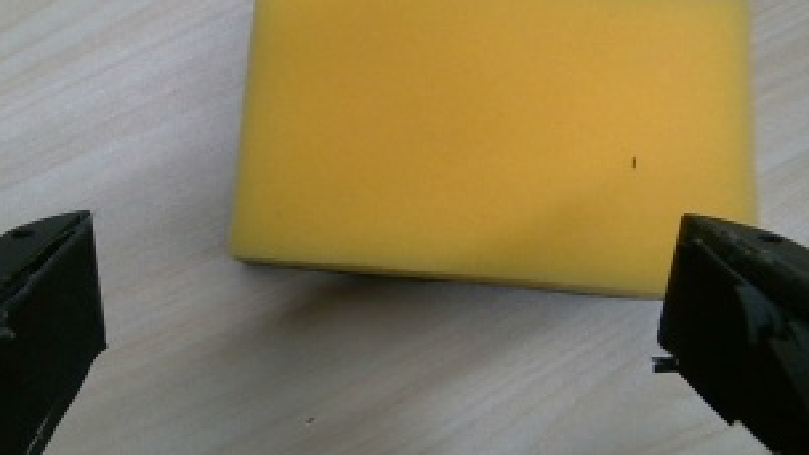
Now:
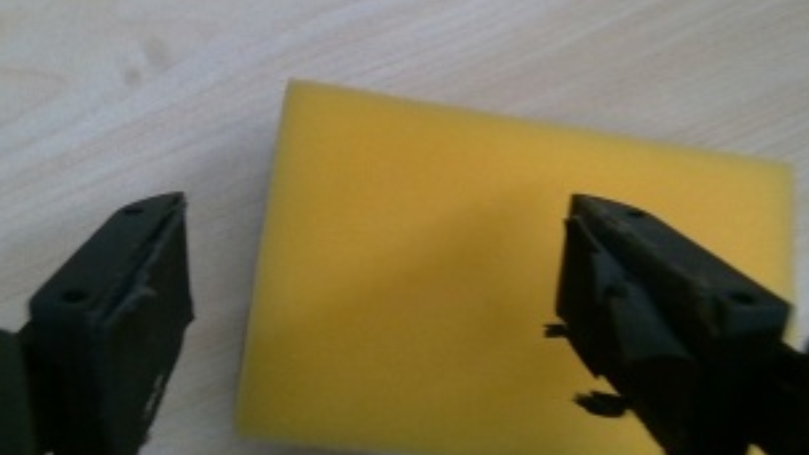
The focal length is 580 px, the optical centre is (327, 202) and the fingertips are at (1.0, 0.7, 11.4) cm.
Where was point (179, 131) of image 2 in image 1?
[175, 21]
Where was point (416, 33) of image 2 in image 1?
out of view
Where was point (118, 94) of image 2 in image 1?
out of view
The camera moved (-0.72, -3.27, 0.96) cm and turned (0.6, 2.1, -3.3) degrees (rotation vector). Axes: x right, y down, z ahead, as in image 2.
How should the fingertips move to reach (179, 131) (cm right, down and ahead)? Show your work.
Same point in image 1: (175, 21)
Lens distortion: small
With the camera's turn undone = (175, 21) rotated by (-0.6, -2.1, 3.3) degrees = (163, 17)
Disparity in y = 17 - 131 = -114 px
Pixels from centre = 17 - 202 = -185 px
Depth = (focal length * move down - pixels from centre * move ahead) / disparity = (580 * (-3.27) - (-185) * 0.96) / (-114) = (-1896.6 - (-177.6)) / (-114) = -1719 / (-114) = 15.1 cm
Right of the camera = (x - centre x) * depth / focal length = (179 - 327) * 15.1 / 580 = -3.9 cm
Down from the camera = (y - centre y) * depth / focal length = (131 - 202) * 15.1 / 580 = -1.8 cm
Offset = (right, down, depth) - fingertips = (-3.9, -1.8, 15.1) - (1.0, 0.7, 11.4) = (-4.9, -2.5, 3.7) cm
If I closed now, would that point be between the fingertips? no
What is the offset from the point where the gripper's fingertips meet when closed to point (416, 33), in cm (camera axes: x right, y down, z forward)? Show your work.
Same point in image 1: out of view, so can't triangulate
Depth ~ 16.0 cm
Right of the camera = (x - centre x) * depth / focal length = (416 - 327) * 16.0 / 580 = 2.5 cm
Down from the camera = (y - centre y) * depth / focal length = (33 - 202) * 16.0 / 580 = -4.7 cm
Offset = (right, down, depth) - fingertips = (2.5, -4.7, 16.0) - (1.0, 0.7, 11.4) = (1.5, -5.4, 4.6) cm
If I closed now, would that point be between the fingertips? no
